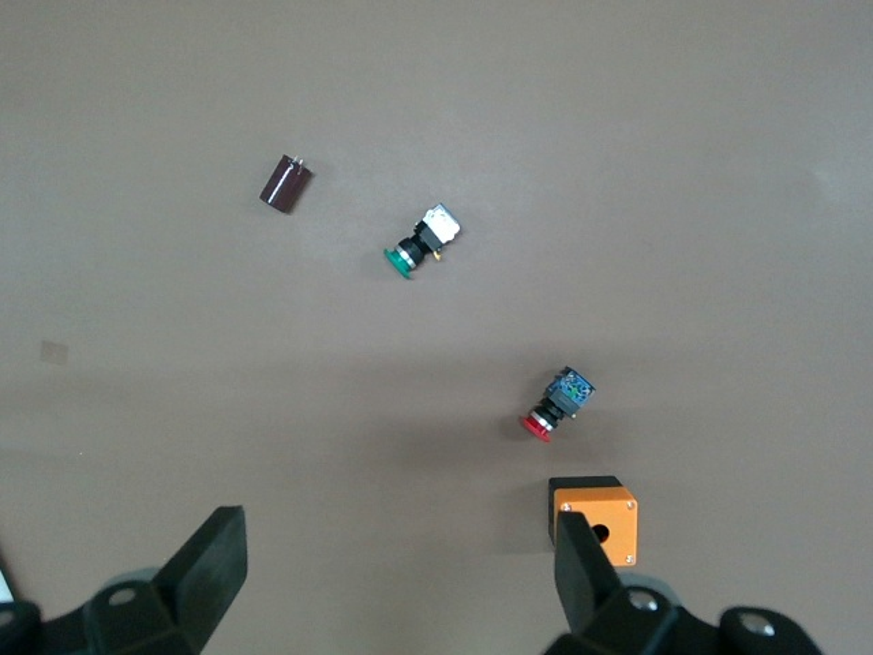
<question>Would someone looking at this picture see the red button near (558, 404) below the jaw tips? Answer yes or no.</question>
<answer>no</answer>
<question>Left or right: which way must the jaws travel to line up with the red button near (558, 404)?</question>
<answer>right</answer>
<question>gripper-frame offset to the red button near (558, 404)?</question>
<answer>right by 138 mm, down by 63 mm, forward by 381 mm</answer>
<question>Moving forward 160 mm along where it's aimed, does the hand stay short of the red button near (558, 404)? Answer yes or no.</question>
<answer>yes</answer>
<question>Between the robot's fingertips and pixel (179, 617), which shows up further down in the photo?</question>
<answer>pixel (179, 617)</answer>
